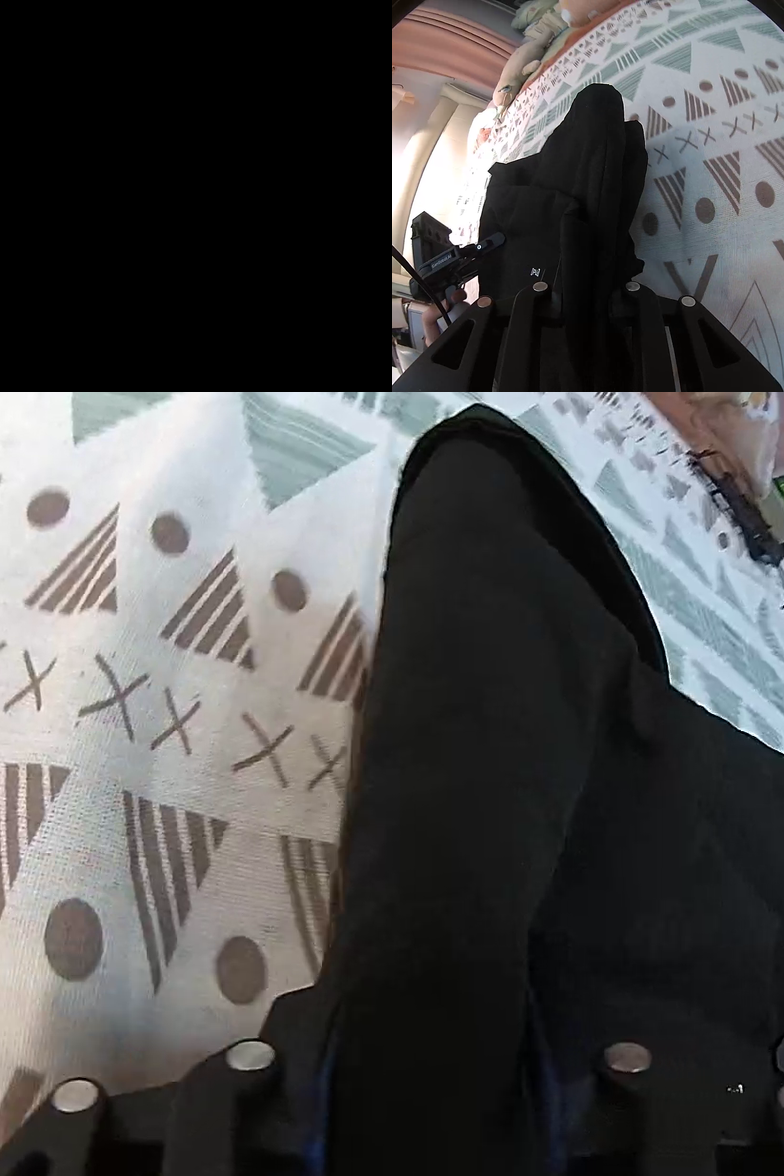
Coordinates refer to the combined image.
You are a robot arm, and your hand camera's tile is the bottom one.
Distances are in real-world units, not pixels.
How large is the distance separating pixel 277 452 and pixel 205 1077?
0.211 m

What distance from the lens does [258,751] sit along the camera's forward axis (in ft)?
0.519

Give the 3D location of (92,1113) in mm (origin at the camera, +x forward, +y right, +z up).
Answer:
(63, -41, -44)

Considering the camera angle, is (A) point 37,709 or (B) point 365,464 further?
(B) point 365,464

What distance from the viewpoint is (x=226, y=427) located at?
0.615 feet

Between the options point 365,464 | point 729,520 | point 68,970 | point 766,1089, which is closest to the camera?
point 766,1089

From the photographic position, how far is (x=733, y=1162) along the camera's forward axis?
2.22 inches

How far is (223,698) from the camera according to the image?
15.7 cm

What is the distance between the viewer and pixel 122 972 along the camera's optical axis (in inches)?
4.71

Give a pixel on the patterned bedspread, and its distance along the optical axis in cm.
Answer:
[9, 724], 12.0 cm

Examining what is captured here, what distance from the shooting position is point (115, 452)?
0.157 meters

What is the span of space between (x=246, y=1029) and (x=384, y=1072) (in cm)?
6.0

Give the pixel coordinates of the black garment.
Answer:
(533,743)

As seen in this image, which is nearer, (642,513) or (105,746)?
(105,746)

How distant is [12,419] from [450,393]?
0.822ft

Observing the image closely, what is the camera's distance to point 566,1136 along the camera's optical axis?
0.206 feet

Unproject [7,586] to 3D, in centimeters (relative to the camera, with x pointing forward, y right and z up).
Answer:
(12.7, -10.5, 5.3)

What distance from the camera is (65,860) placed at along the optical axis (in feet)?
0.392

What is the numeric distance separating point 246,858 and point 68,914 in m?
0.049
